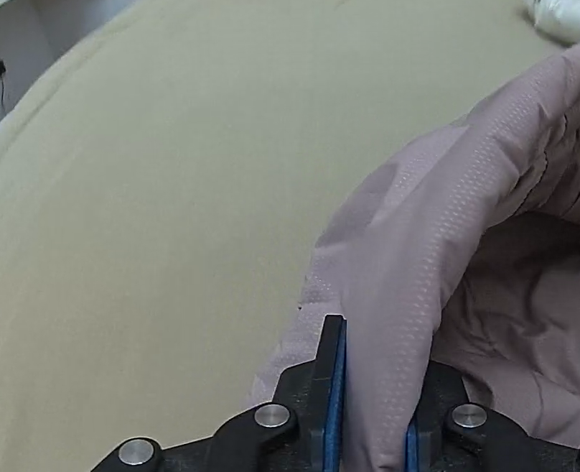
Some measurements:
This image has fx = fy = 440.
- From where this photo was taken, how far away is the tan bed sheet at 132,187, in millimetres? Just the number.
= 354
- Is the point at 194,244 located more distant from the camera compared to the point at 442,88? Reply YES or NO.
= NO
- Work out how far the mauve padded jacket at 527,330 is from the camera's viewpoint. Give it in millimetres. Just the number.
= 187
- Is the point at 47,422 nearer to the camera than the point at 348,173, or the other way round?
= point at 47,422
- depth of the point at 95,312
Give it in millimetres. Just the number.
= 264
- Quick one: the point at 86,454 or the point at 365,1, which is farther out from the camera?
= point at 365,1
